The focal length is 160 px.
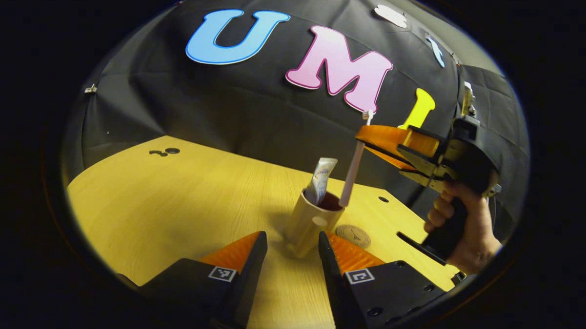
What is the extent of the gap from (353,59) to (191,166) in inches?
24.96

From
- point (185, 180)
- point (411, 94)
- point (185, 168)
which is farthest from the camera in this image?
point (411, 94)

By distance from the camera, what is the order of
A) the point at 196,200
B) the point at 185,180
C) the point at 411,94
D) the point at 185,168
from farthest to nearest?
the point at 411,94 → the point at 185,168 → the point at 185,180 → the point at 196,200

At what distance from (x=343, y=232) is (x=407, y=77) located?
69.3 centimetres

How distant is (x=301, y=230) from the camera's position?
21.5 cm

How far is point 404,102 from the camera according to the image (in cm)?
48.0

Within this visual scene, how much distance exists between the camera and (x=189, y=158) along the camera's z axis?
399mm

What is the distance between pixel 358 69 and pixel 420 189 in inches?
32.61

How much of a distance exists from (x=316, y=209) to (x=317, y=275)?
0.12 metres

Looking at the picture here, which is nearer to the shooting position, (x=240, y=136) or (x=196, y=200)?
(x=196, y=200)

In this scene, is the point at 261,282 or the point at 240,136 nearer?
the point at 261,282

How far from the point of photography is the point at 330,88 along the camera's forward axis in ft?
1.48

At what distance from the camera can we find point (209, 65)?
354 millimetres

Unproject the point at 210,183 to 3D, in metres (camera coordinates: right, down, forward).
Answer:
(-0.192, 0.051, 0.325)

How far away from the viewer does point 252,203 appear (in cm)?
31.3

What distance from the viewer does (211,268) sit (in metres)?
0.06

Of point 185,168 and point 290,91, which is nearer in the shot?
point 185,168

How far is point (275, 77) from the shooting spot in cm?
41.7

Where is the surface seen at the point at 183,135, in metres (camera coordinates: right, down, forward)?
(-0.434, -0.130, 0.499)

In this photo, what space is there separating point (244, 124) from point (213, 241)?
0.43 meters

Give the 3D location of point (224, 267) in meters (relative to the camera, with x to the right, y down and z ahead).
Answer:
(-0.045, 0.076, 0.073)

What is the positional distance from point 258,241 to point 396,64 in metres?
0.75

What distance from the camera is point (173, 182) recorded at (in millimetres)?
270
